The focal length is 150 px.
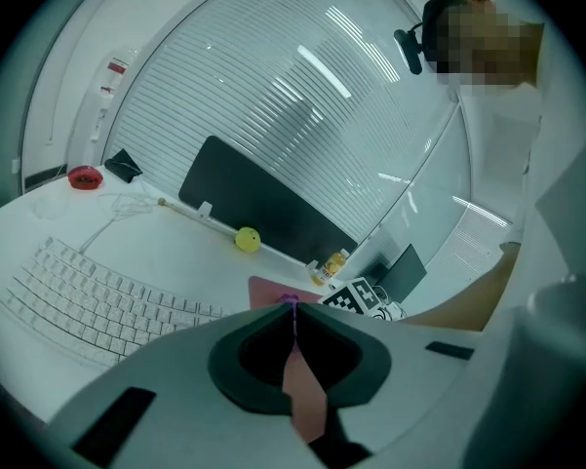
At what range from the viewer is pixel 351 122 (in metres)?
0.46

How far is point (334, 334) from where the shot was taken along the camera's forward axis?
0.07 meters

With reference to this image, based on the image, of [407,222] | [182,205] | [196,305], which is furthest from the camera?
[407,222]

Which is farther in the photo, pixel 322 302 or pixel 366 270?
pixel 366 270

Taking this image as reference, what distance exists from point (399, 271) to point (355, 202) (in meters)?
0.57

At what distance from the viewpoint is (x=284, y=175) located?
0.50 m

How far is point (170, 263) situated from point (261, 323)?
11.61 inches

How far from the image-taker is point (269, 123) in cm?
40.0

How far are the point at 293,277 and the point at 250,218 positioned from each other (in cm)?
27.1

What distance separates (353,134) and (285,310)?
2.103 feet

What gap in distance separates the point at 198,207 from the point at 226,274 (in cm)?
26.1

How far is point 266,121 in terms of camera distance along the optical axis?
0.39 metres

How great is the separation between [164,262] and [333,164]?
60.7 cm

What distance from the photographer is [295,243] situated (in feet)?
2.05

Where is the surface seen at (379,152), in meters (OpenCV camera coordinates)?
(0.388, -0.367, 0.550)

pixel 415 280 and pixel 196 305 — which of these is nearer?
pixel 196 305

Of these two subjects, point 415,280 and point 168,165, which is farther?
point 415,280

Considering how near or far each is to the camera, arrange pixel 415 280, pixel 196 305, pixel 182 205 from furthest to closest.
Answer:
pixel 415 280
pixel 182 205
pixel 196 305

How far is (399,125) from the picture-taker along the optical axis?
503 mm

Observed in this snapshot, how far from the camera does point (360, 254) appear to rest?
0.83 meters

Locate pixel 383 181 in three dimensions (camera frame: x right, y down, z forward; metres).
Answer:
(0.445, -0.258, 0.630)

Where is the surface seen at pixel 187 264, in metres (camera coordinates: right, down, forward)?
(-0.233, 0.068, 0.284)

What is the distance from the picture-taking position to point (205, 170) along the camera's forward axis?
39.1 centimetres
